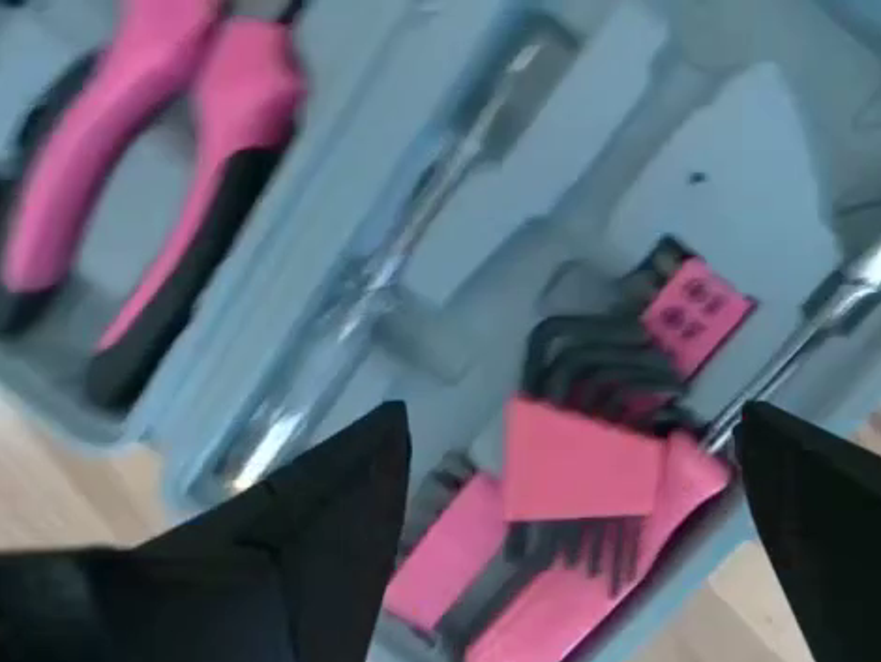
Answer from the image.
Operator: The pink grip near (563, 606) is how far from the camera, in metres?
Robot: 0.154 meters
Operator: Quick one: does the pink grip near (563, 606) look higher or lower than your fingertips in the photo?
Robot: lower
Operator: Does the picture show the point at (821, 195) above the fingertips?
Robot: yes
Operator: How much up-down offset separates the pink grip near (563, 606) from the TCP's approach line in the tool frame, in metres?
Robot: 0.062 meters down
